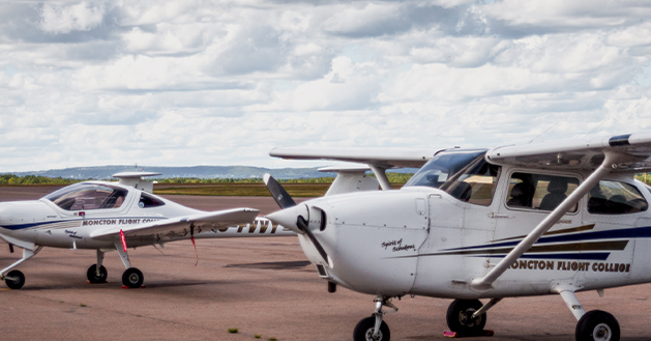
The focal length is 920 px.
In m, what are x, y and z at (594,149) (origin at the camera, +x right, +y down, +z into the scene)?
(2.73, -0.21, 9.18)

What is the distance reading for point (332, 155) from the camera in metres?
13.1

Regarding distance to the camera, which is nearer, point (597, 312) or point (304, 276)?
point (597, 312)

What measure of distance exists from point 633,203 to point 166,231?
931 cm

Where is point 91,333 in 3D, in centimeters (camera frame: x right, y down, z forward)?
(-286, 200, 1150)

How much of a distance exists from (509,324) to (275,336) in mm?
3136

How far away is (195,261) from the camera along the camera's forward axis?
76.1ft

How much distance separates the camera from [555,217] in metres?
9.65

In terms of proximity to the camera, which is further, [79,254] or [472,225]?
[79,254]

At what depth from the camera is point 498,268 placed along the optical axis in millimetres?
9699

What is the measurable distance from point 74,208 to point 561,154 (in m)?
11.1

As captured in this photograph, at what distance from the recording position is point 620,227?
10.4 metres

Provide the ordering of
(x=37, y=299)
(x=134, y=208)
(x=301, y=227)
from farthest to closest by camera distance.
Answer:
1. (x=134, y=208)
2. (x=37, y=299)
3. (x=301, y=227)

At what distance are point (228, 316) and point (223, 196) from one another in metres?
59.7

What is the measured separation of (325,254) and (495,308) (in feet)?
16.5

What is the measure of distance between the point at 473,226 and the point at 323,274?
66.7 inches

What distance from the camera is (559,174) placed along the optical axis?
10.3 meters

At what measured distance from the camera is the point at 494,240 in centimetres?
989

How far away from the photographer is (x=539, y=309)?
1358cm

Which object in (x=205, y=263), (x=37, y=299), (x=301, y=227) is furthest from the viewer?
(x=205, y=263)

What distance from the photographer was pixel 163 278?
62.5ft

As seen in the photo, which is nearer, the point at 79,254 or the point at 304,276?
the point at 304,276

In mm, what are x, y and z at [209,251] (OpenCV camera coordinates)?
(-3327, 2337, 26871)
